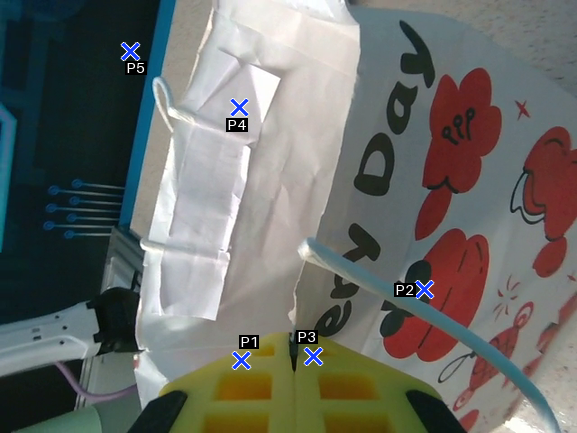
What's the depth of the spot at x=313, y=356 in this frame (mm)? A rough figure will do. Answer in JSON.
{"result_mm": 76}
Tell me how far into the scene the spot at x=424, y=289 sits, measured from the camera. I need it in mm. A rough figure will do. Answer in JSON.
{"result_mm": 133}
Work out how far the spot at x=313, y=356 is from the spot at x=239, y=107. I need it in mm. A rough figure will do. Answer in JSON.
{"result_mm": 141}
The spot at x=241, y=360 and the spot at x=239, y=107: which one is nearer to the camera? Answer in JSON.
{"result": "spot at x=241, y=360"}
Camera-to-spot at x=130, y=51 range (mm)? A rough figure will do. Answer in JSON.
{"result_mm": 700}
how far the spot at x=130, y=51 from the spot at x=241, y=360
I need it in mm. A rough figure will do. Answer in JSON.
{"result_mm": 787}
